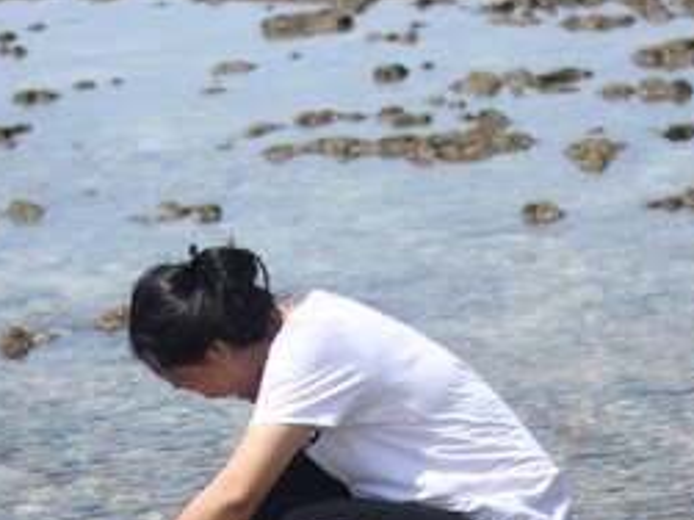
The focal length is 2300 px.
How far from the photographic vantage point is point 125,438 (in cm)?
861

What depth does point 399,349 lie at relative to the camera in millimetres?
5193

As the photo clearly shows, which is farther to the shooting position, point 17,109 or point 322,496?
point 17,109

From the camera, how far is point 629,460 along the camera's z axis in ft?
25.8

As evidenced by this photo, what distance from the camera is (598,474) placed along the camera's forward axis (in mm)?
7748

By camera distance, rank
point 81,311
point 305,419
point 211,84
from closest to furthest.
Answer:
1. point 305,419
2. point 81,311
3. point 211,84

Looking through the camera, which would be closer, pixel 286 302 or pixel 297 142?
pixel 286 302

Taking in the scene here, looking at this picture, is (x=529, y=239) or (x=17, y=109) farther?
(x=17, y=109)

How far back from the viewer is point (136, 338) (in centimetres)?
519

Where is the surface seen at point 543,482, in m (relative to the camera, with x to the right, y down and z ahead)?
(0.45, 0.51, 5.27)

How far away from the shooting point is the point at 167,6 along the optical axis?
21673 millimetres

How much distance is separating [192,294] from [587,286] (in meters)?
5.43

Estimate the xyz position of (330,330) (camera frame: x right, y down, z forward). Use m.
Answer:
(-0.04, 0.16, 5.08)

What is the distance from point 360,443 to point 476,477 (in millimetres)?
275

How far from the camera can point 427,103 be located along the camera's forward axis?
49.8ft

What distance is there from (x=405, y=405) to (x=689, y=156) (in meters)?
8.04

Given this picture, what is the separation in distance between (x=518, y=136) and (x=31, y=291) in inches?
148

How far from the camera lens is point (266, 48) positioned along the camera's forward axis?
18.4 m

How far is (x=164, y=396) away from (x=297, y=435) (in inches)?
163

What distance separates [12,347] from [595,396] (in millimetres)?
2763

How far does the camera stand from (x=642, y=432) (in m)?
8.17

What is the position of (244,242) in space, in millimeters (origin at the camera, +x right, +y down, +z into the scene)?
(-530, -93, 11920)

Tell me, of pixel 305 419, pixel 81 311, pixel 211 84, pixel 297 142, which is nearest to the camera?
pixel 305 419
